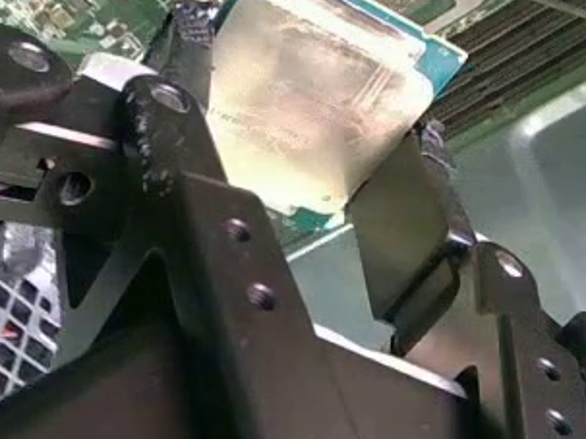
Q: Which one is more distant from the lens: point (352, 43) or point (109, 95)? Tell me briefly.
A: Point (352, 43) is further.
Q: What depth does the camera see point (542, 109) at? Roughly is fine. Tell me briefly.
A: The depth is 30 cm.
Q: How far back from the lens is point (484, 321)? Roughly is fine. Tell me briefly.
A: Roughly 11 cm.
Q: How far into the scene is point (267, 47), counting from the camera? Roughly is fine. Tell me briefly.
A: It's 14 cm away.
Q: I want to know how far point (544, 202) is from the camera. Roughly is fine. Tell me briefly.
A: Looks like 28 cm.
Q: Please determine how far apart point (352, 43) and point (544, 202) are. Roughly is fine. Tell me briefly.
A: 16 cm
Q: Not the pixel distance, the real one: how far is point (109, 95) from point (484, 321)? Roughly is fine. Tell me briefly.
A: roughly 6 cm
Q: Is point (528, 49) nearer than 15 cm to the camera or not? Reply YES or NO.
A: NO.
